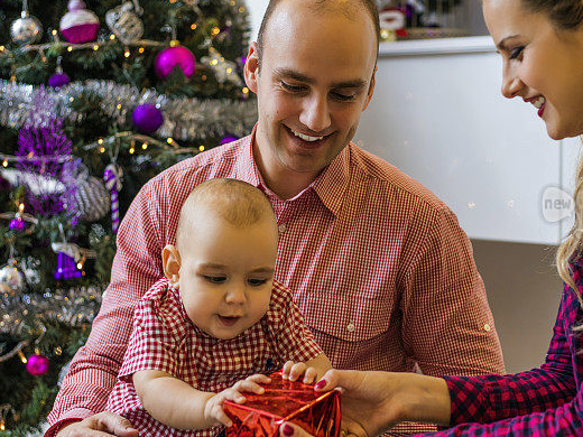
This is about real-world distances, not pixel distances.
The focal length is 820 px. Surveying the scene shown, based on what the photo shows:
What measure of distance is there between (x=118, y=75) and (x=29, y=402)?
3.18 ft

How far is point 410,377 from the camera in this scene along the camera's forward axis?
1.26 metres

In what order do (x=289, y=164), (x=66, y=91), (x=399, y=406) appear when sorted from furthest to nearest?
(x=66, y=91) > (x=289, y=164) > (x=399, y=406)

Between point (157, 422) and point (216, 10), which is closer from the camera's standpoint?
point (157, 422)

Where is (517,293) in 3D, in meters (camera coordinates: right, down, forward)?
(0.81, 0.27, 2.90)

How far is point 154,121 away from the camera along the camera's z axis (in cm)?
217

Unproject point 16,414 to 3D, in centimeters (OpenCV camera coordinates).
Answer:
(-78, 56, 240)

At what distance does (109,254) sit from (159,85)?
48cm

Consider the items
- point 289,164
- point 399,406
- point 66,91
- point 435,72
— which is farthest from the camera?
point 435,72

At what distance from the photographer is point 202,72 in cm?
234

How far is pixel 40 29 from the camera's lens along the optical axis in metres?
2.26

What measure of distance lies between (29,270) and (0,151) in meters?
0.35

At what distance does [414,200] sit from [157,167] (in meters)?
0.91

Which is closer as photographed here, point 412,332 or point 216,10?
point 412,332

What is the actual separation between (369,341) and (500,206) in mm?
1130

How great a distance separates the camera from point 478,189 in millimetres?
2563

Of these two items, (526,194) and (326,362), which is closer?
(326,362)

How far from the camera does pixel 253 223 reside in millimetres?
1255

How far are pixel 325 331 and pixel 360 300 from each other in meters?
0.08

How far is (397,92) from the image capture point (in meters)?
2.72

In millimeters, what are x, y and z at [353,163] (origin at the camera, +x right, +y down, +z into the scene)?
(122, -109, 1605)

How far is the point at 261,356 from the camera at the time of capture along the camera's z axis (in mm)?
1342

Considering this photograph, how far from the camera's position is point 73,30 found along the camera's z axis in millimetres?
2195
